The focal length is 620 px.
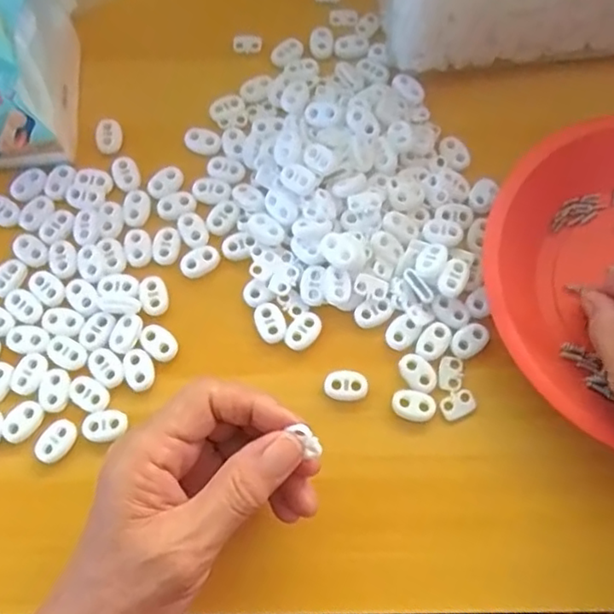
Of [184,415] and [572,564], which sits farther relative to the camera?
[572,564]

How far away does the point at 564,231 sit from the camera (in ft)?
1.183

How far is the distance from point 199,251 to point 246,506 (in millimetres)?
153

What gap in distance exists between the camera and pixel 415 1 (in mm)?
317

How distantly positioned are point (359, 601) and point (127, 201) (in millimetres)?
248

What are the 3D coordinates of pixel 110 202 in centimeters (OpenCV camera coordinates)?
(-11.3, -6.0, 36.0)

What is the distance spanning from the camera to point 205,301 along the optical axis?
34.5 cm

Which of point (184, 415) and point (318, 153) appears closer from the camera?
point (184, 415)

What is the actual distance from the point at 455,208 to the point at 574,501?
6.66 inches

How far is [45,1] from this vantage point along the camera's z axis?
34.9 cm

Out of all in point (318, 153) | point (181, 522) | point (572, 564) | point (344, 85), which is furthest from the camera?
point (344, 85)

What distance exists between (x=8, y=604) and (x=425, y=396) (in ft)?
0.752

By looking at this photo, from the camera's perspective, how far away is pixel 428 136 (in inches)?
14.64

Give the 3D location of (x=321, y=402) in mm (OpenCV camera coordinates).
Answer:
(8, 50, 327)

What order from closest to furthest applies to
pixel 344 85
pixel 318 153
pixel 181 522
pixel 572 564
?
pixel 181 522 < pixel 572 564 < pixel 318 153 < pixel 344 85

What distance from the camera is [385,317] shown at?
34.1 centimetres

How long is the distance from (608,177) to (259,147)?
205mm

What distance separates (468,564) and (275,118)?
272 millimetres

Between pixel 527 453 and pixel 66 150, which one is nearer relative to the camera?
pixel 527 453

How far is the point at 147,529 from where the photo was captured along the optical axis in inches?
9.56

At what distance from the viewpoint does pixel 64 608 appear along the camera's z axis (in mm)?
248

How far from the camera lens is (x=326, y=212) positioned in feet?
1.136

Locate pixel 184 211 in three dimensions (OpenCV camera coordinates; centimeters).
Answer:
(-7.0, -5.5, 35.8)
